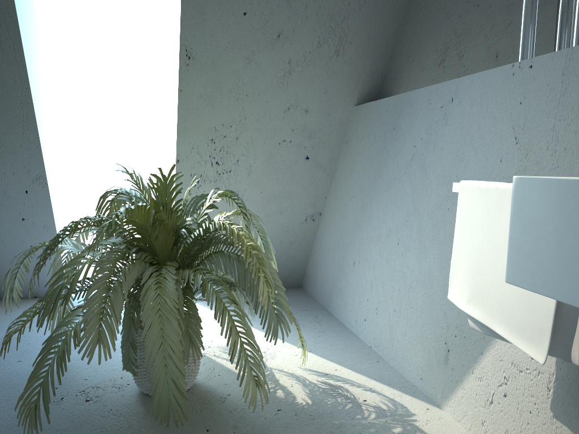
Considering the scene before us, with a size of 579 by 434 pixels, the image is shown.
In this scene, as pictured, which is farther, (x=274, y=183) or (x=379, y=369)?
(x=274, y=183)

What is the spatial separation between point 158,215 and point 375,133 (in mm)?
1204

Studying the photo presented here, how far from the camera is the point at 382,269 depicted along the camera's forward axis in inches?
94.0

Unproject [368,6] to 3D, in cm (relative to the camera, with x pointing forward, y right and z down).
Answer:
(235, 37, -99)

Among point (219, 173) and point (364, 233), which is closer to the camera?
point (364, 233)

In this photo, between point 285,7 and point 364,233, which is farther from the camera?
point 364,233

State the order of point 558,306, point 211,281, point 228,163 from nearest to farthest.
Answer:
1. point 558,306
2. point 211,281
3. point 228,163

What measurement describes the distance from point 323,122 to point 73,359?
1.71 meters

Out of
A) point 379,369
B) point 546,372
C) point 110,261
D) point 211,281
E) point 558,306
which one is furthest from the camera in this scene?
point 379,369

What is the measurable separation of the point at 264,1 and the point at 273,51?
0.24 m

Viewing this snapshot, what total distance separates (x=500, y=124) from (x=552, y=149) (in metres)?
0.24

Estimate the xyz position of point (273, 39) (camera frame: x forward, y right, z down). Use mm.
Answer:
(2375, -74, -840)

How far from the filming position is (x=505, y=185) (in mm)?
1248

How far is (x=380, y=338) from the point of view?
2406 mm

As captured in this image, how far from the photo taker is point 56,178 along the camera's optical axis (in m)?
2.92

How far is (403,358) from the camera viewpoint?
85.9 inches

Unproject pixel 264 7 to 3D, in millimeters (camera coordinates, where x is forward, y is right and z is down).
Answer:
(2263, -114, -945)

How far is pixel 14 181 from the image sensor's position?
263 centimetres

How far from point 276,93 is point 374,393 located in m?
1.51

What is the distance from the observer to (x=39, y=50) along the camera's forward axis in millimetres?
2498

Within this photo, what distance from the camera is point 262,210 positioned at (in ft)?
10.2

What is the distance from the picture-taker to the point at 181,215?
1890 millimetres

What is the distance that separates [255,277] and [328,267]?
140 centimetres
